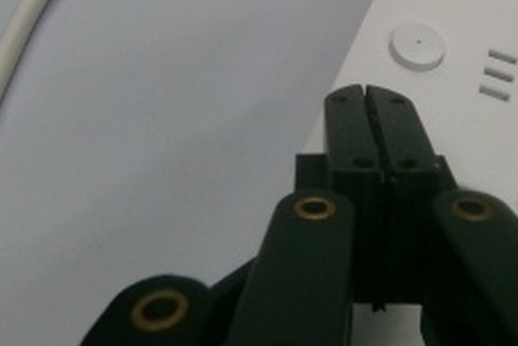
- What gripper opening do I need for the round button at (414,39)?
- 1.4 cm.
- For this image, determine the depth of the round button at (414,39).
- 13.3 cm.
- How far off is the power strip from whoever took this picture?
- 13.6 cm.
